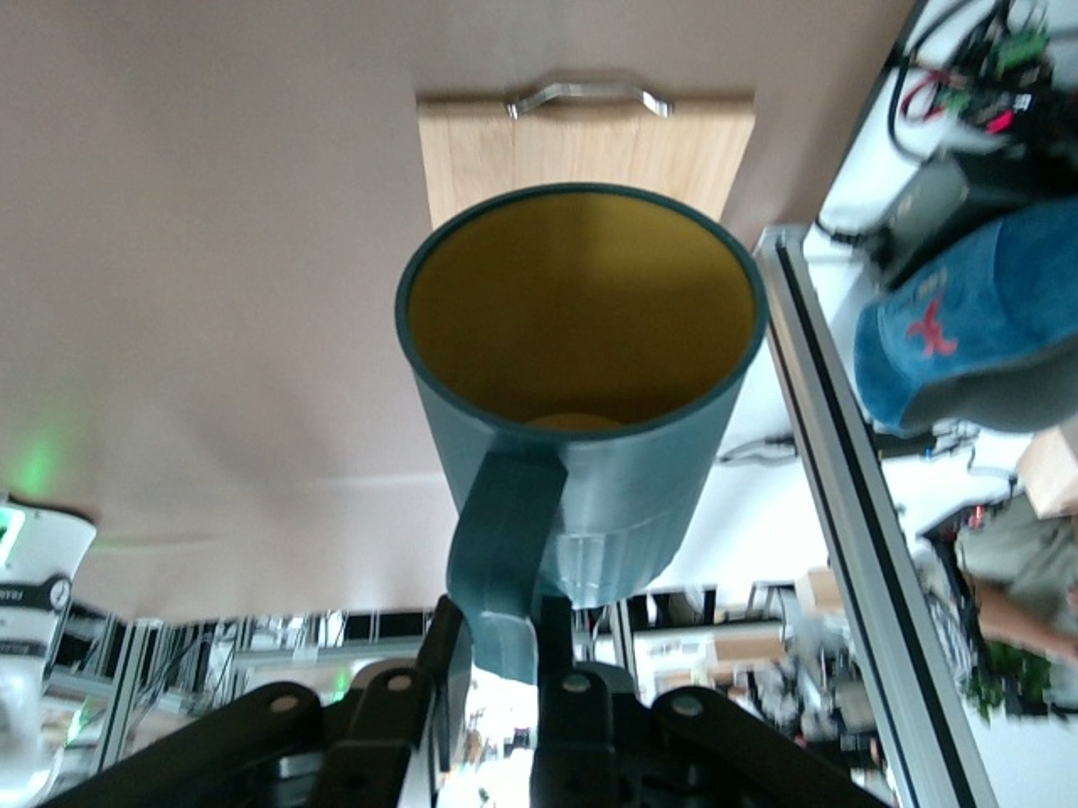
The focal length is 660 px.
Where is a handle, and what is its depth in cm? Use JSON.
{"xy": [514, 497], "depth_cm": 12.4}
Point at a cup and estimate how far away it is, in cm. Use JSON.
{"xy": [581, 320], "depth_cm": 19.5}
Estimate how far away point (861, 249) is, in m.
0.59
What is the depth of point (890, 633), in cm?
41.4
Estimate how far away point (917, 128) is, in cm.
51.0
